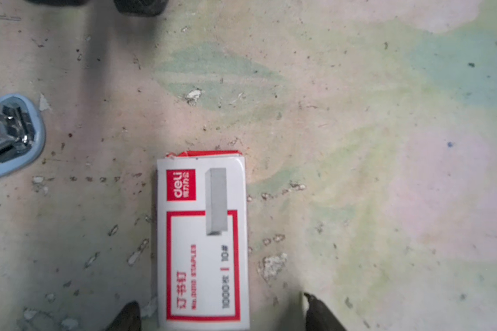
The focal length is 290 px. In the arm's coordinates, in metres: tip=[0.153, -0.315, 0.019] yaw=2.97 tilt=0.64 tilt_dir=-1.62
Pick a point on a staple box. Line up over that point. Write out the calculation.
Staple box: pixel (203, 243)
Spot straight below the gripper: (218, 314)
Gap right in the image ~ -0.005 m
Gap up in the image ~ 0.021 m
Image right, in the arm's axes = (cos(yaw), sin(yaw)) = (cos(2.97), sin(2.97)) = (-0.985, 0.171)
Image up, in the arm's axes = (-sin(yaw), cos(yaw)) = (-0.171, -0.985)
Move = gap right * image right + gap up * image up = -0.005 * (-0.985, 0.171) + 0.021 * (-0.171, -0.985) = (0.001, -0.022) m
New position = tip + move = (0.153, -0.315) + (0.001, -0.022) = (0.154, -0.337) m
Distance to move = sqrt(0.001**2 + (-0.022)**2) = 0.022 m
Lined up before moving (within 0.02 m)? 0.022 >= 0.02, so no
